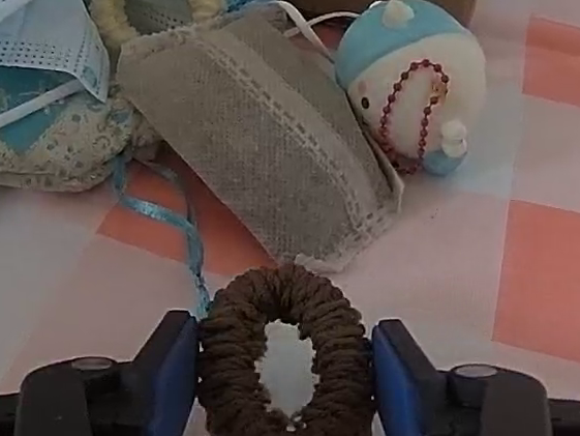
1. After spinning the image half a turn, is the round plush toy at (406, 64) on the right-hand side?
no
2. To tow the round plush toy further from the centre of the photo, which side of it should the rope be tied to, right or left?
right
